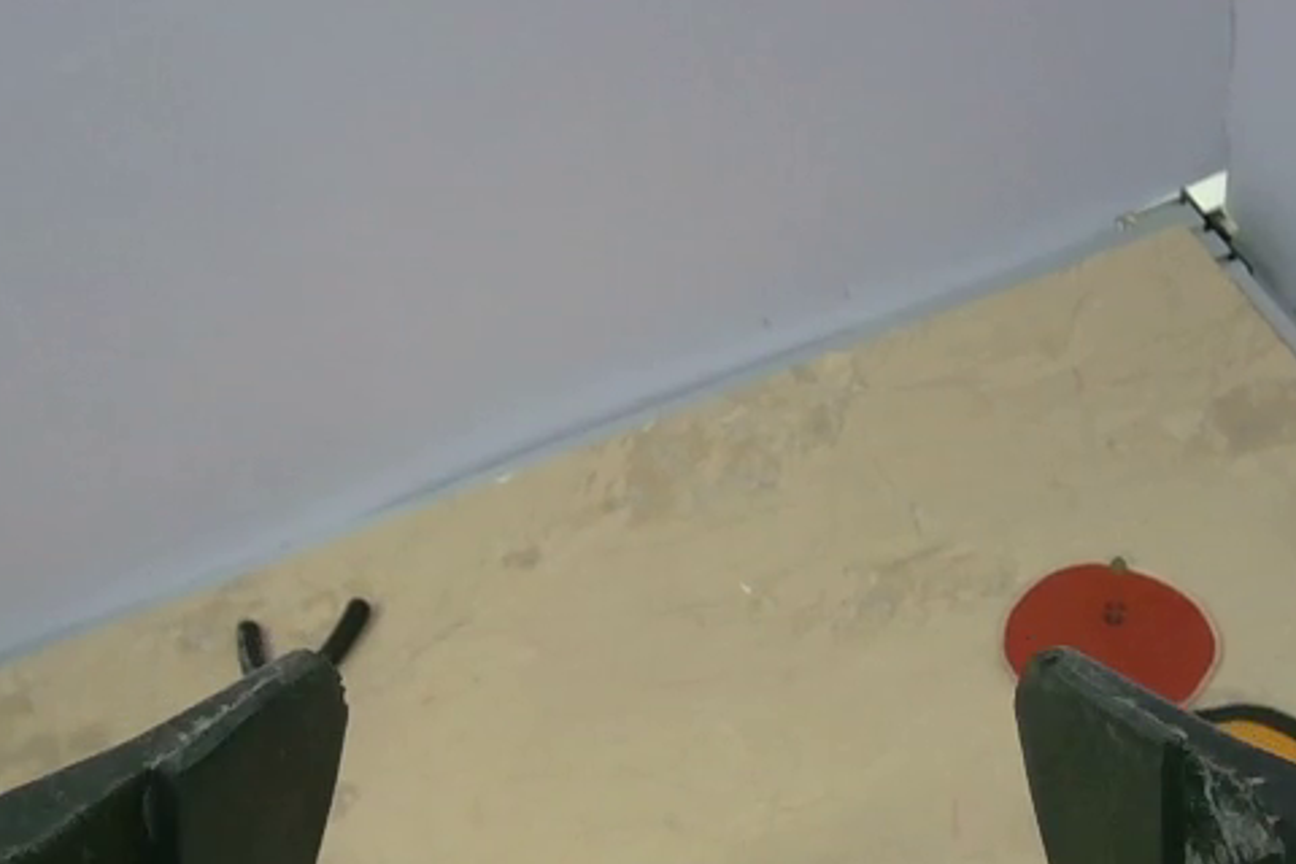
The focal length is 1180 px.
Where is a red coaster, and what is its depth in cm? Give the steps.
Location: (1102, 611)
Opposite edges: (1015, 607), (1217, 644)
Apparent span = √((1217 - 1015)² + (644 - 607)²) = 205 px
Actual span ≈ 8.4 cm
Distance = focal length × actual span / apparent span = 1180 × 8.4 / 205 = 48.4 cm
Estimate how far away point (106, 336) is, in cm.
61.8
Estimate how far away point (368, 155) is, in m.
0.573
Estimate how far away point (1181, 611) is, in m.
0.496
